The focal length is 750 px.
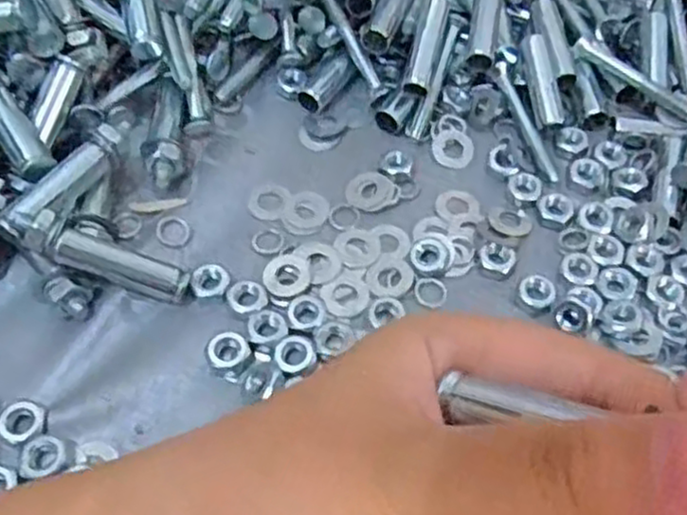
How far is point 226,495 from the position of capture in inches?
5.27

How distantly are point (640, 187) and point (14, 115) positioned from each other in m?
0.227

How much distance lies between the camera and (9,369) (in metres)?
0.241

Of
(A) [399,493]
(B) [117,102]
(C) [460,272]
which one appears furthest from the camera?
(B) [117,102]

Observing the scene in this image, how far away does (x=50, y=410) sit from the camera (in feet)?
0.761

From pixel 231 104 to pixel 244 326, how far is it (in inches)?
4.05

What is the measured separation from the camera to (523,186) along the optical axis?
27.8 cm

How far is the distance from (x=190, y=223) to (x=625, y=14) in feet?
0.655

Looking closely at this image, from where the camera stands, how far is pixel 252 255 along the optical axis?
26.5 cm

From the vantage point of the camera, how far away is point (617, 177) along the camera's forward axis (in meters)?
0.281

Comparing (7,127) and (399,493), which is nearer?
(399,493)

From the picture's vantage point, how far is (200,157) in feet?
0.941

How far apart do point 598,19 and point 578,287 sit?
0.425 ft

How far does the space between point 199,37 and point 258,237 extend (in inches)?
4.17

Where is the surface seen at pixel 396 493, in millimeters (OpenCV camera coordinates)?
(9, 38, 121)

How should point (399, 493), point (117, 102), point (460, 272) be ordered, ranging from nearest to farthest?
point (399, 493) < point (460, 272) < point (117, 102)

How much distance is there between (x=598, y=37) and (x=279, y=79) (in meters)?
0.137

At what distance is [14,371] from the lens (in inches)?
9.47

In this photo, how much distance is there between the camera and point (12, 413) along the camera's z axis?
0.754ft

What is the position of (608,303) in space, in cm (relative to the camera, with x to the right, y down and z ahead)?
(9.0, 1.6, 24.9)

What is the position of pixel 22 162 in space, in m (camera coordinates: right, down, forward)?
(-0.106, -0.032, 0.254)

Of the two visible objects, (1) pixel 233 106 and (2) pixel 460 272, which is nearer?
(2) pixel 460 272

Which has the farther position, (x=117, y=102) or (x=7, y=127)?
(x=117, y=102)
